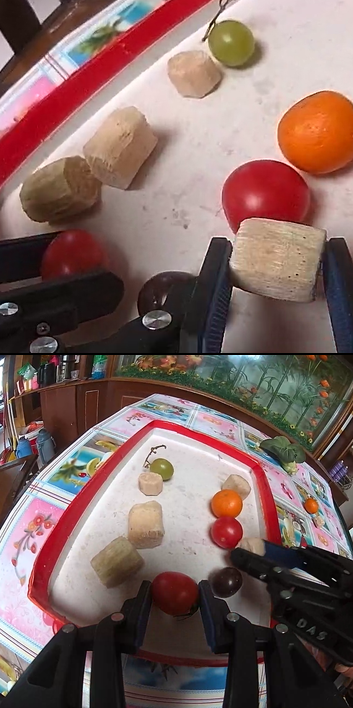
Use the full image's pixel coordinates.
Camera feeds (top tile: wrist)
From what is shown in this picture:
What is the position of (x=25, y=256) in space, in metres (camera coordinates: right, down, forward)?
(-0.068, 0.035, 0.156)

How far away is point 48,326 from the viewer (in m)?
0.112

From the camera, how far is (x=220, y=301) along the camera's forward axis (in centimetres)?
9.9

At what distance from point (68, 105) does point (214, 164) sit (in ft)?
0.338

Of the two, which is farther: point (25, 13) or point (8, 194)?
point (25, 13)

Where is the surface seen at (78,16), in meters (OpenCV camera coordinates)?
(-0.279, -0.409, 0.930)

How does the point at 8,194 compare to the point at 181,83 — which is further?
the point at 8,194

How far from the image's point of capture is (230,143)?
177 mm

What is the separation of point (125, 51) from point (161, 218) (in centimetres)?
11.2

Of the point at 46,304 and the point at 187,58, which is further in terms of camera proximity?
the point at 187,58

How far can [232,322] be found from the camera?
133 millimetres

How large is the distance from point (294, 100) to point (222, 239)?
90 mm

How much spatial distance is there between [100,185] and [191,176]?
49 mm

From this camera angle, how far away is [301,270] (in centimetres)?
10.5

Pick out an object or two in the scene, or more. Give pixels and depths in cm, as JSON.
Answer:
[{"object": "cut cane chunk", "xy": [277, 258], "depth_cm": 10.9}, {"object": "loose tomato", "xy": [266, 198], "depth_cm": 12.7}]

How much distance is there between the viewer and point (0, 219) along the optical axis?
216 mm

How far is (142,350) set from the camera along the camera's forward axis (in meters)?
0.076

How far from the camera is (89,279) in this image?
0.131 m
